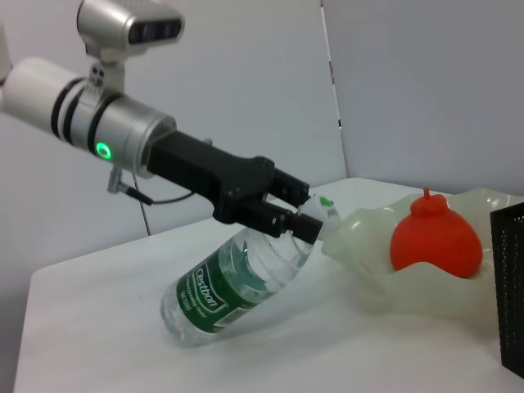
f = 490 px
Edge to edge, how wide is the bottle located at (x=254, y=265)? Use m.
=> 0.055 meters
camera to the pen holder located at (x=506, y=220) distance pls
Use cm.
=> 30.1 centimeters
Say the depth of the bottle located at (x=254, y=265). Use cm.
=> 38.4 centimeters
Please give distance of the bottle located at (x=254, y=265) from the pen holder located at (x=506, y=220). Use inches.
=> 7.1 inches
